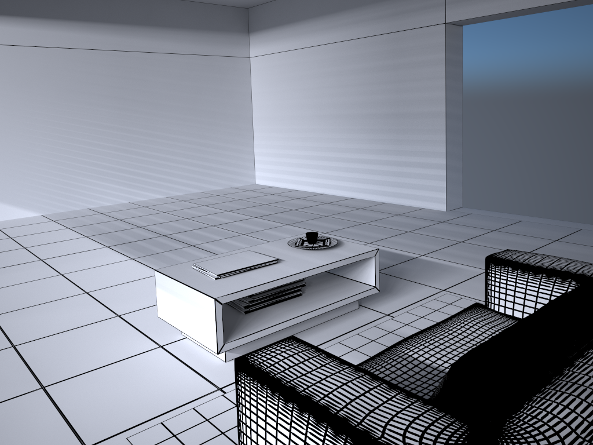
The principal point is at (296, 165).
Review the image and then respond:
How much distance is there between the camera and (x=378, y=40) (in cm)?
671

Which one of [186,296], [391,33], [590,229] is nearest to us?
[186,296]

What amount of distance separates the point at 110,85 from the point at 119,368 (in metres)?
5.52

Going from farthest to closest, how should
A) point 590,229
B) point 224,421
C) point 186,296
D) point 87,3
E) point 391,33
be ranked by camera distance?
point 87,3
point 391,33
point 590,229
point 186,296
point 224,421

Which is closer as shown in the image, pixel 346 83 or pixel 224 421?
pixel 224 421

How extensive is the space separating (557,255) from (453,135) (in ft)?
7.37

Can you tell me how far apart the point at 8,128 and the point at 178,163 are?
2.43 metres

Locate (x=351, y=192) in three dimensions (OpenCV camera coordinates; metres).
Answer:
(0.79, 0.39, 7.34)

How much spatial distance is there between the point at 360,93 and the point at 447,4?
1.67 meters

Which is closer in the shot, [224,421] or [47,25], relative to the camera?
[224,421]

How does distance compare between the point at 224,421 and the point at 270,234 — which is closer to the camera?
the point at 224,421

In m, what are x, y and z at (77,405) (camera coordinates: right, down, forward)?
(-0.97, 1.06, 2.26)

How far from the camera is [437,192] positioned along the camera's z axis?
6.24 meters

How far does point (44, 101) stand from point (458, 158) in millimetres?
5423

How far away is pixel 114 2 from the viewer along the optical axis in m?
7.30

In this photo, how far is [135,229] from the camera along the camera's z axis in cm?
578

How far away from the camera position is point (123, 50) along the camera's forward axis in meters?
7.42

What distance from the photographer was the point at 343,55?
23.7 ft

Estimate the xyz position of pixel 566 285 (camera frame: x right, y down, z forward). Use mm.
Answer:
(1133, 504, 2140)

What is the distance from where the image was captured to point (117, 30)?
24.1ft

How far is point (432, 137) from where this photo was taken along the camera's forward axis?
20.4ft

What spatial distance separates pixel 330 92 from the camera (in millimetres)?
7470

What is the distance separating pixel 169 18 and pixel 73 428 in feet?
22.2
